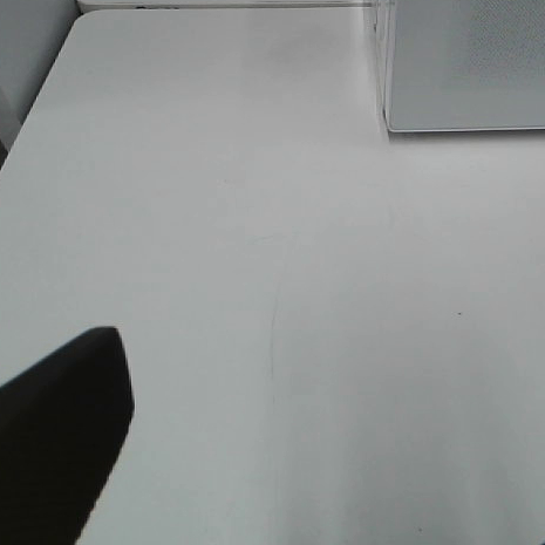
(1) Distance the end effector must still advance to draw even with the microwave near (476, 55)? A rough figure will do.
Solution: 38 cm
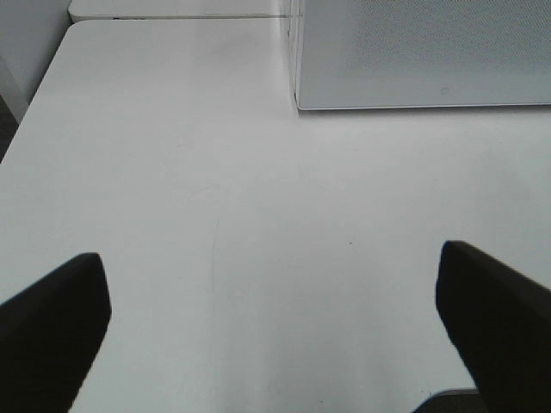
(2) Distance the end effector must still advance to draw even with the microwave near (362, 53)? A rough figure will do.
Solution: 39 cm
